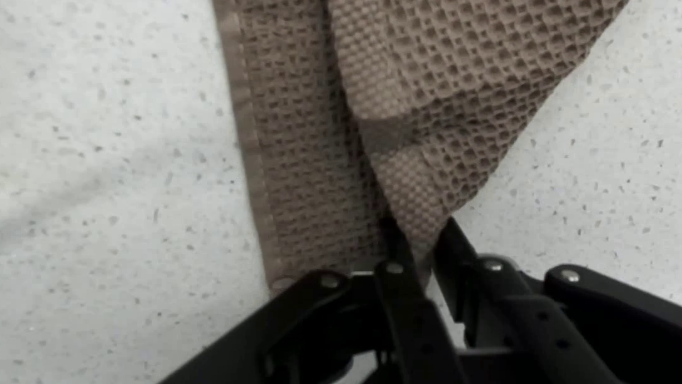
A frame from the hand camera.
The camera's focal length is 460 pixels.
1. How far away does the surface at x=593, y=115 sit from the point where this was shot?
17.2 cm
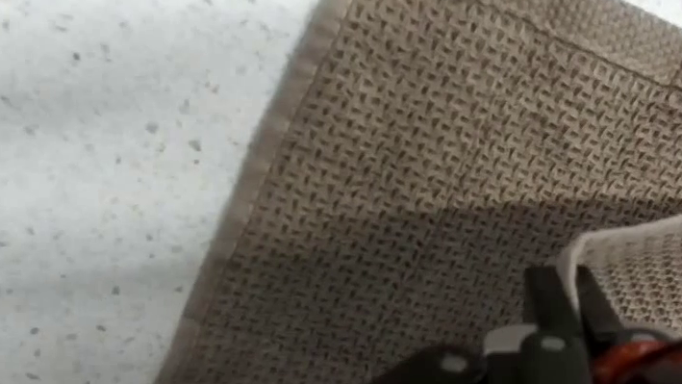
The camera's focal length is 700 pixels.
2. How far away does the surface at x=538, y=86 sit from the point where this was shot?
21.6 cm
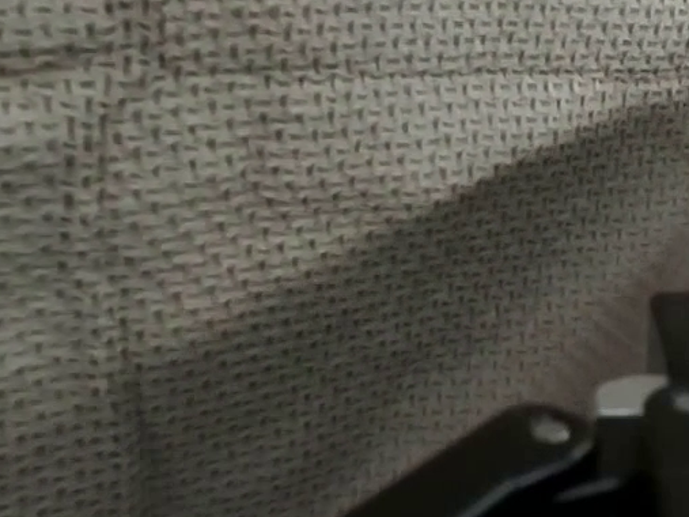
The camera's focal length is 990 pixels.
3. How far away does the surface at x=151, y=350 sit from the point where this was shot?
24.0 cm
